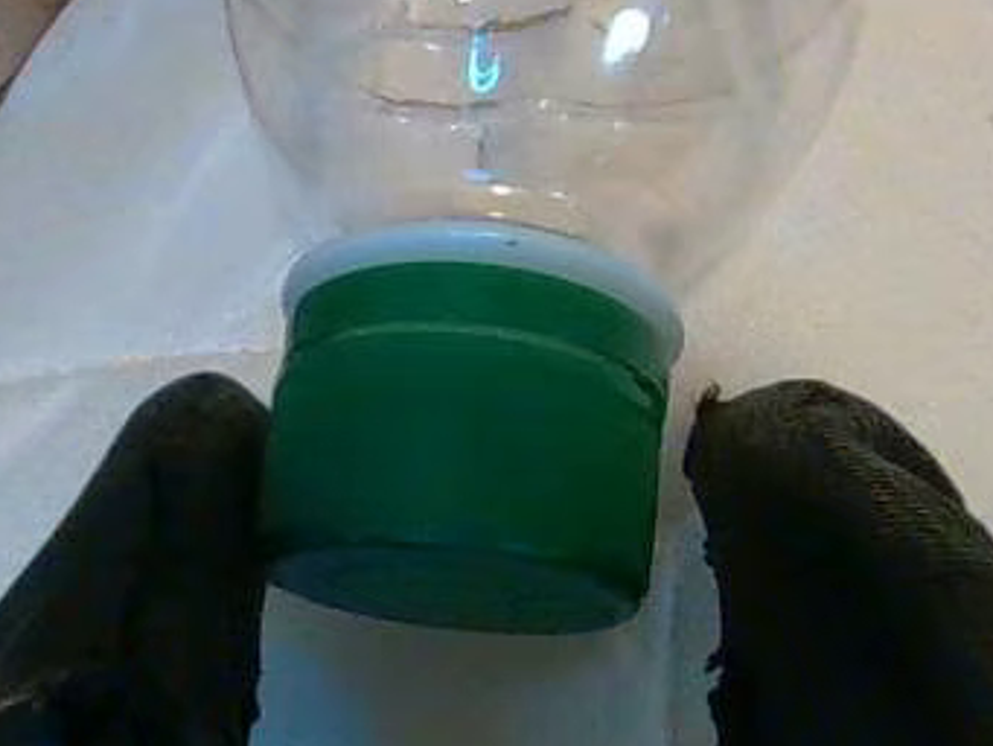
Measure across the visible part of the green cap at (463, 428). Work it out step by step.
Real span ≈ 3.0 cm
Edges: (271, 409), (659, 448)
Span in pixels = √((659 - 271)² + (448 - 409)²) = 390 px
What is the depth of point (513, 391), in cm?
8.1
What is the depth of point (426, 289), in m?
0.084
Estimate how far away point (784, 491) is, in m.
0.081
